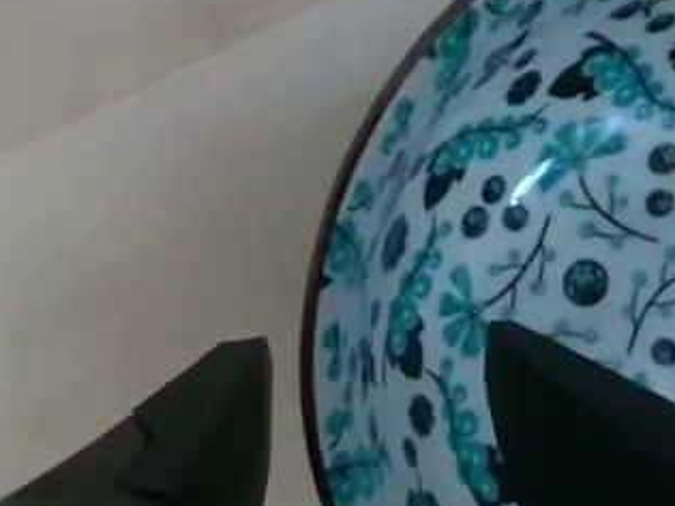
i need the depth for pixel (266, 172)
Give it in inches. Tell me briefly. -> The distance from the camera to pixel (266, 172) is 5.4 inches.
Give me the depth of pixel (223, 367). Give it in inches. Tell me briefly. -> The camera is separated from pixel (223, 367) by 3.5 inches.
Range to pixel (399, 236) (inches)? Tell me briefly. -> In camera coordinates, pixel (399, 236) has a depth of 4.5 inches.
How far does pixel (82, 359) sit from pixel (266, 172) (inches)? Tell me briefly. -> A straight line from pixel (266, 172) to pixel (82, 359) would be 2.1 inches long.
